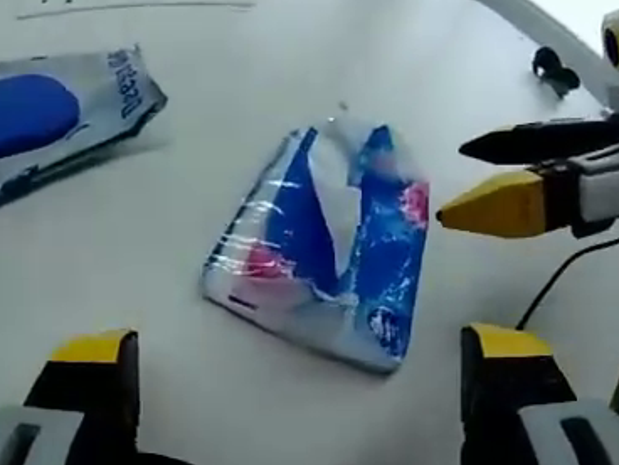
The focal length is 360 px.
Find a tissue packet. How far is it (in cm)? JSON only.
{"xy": [315, 260], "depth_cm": 14.7}
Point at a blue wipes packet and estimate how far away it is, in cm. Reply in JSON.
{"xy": [42, 103], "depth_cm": 18.8}
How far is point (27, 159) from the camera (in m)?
0.167
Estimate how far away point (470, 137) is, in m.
0.346
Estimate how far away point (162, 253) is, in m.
0.165
